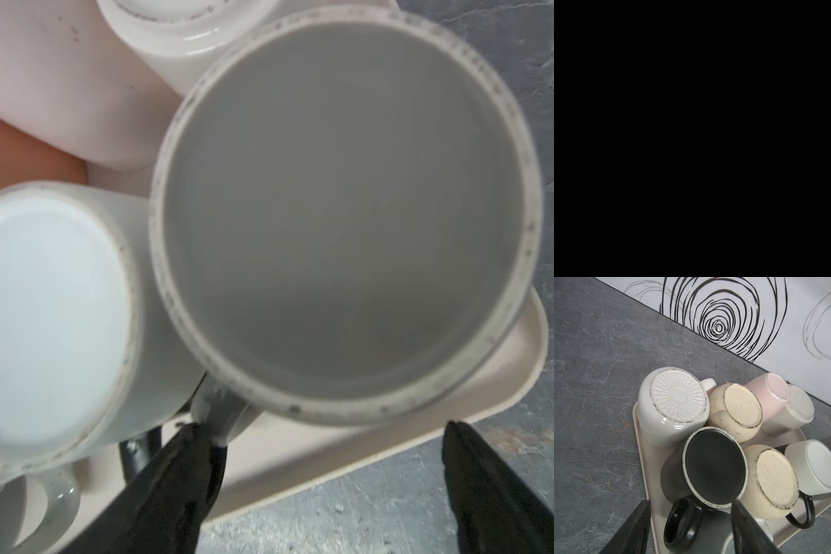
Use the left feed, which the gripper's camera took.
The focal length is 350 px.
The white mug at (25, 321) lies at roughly nine centimetres from the camera.
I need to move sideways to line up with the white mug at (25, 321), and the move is seven centimetres to the left.
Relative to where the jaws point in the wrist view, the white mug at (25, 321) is three centimetres up.
